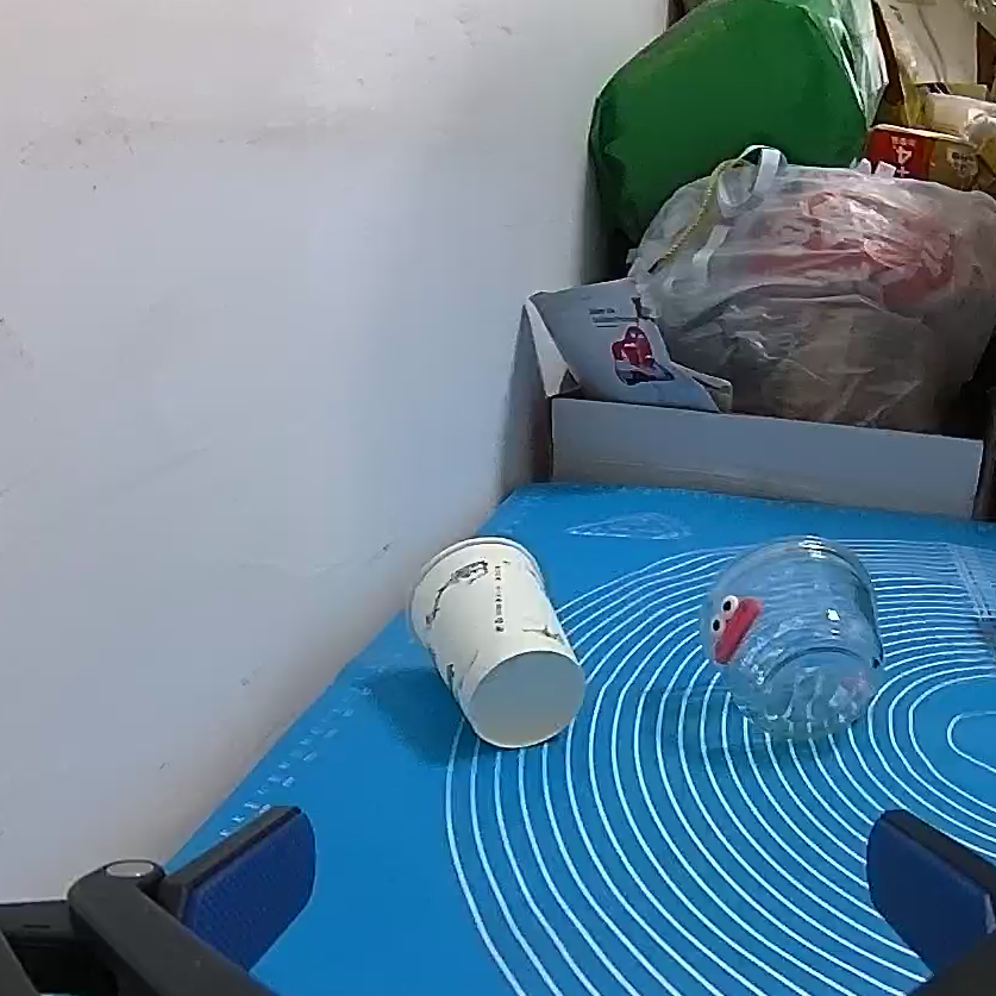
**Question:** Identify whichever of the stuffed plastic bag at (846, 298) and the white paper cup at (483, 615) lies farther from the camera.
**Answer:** stuffed plastic bag

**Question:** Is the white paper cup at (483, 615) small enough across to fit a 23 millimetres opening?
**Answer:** No.

